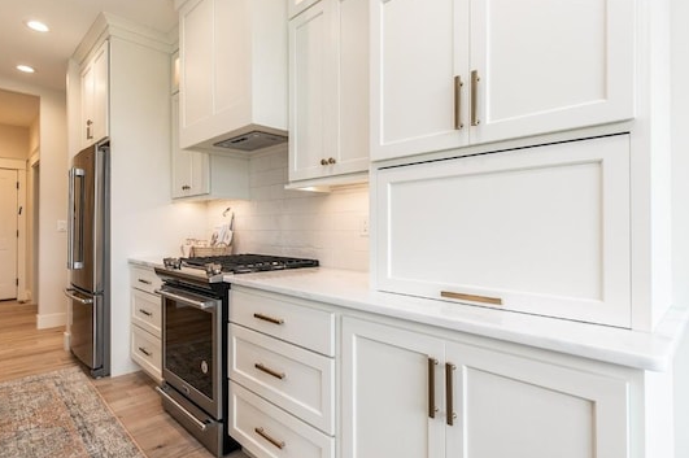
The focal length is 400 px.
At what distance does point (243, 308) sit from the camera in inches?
73.6

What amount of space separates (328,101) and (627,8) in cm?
131

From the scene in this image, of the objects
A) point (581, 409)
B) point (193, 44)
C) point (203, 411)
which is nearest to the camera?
point (581, 409)

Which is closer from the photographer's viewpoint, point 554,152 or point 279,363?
point 554,152

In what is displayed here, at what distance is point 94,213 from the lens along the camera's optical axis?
3043mm

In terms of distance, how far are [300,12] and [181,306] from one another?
1752 millimetres

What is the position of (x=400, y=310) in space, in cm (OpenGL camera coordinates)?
(17, -24, -119)

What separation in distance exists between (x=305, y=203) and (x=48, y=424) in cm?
197

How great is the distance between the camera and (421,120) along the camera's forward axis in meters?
1.36

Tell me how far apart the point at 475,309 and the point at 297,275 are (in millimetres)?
1086

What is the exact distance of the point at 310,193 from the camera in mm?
2609

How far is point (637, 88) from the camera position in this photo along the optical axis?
938mm

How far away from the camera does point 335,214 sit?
8.03 feet

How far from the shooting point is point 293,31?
220 cm

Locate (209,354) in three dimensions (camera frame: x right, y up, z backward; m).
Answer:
(-0.68, -0.64, -2.02)

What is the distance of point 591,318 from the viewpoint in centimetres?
100

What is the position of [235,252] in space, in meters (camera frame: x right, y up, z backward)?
(-0.89, -0.19, -3.27)

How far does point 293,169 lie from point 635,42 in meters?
1.61

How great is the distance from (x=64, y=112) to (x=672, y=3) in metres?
5.67

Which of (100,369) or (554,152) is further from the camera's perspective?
(100,369)

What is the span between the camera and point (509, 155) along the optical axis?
1.15 metres

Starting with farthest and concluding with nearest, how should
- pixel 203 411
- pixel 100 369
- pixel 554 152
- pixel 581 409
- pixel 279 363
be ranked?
pixel 100 369
pixel 203 411
pixel 279 363
pixel 554 152
pixel 581 409

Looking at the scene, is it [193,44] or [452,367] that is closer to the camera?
[452,367]
